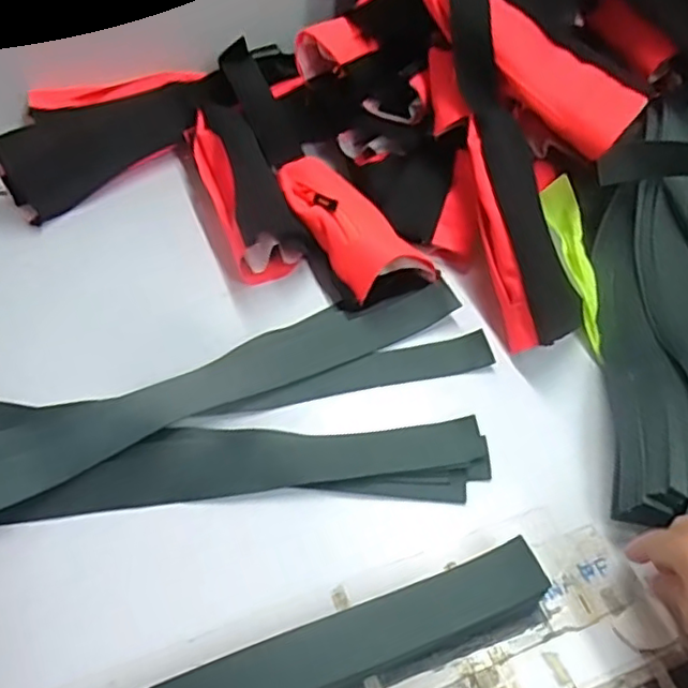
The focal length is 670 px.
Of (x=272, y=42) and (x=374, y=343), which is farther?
(x=272, y=42)

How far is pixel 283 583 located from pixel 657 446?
28.6 centimetres

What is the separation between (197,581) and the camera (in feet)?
1.552

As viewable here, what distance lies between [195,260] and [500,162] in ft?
1.034

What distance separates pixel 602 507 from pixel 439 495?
0.404 feet

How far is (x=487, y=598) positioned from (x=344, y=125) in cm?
50.9

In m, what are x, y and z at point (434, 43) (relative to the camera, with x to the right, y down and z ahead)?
(0.091, -0.302, 0.672)

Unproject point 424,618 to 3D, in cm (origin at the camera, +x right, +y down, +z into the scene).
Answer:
(5.5, 18.5, 45.1)

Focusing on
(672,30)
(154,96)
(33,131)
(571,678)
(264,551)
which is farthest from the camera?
(154,96)

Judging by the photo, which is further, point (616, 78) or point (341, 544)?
point (616, 78)

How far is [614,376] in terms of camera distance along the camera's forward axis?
0.550 metres

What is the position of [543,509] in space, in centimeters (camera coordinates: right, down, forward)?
(15.3, 12.7, 51.2)

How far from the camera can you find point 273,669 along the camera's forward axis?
436 mm

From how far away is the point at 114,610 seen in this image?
1.525ft

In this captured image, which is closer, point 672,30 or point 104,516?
point 104,516

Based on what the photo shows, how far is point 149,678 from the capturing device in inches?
17.06

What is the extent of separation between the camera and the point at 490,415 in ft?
1.842

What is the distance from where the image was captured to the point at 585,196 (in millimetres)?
660

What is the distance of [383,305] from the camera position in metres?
0.631

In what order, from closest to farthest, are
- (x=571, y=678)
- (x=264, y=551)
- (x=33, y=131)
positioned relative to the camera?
(x=571, y=678) → (x=264, y=551) → (x=33, y=131)

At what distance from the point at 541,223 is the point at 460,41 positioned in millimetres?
183

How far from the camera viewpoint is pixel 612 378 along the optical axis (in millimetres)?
551

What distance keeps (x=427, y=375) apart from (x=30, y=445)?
32.9 cm
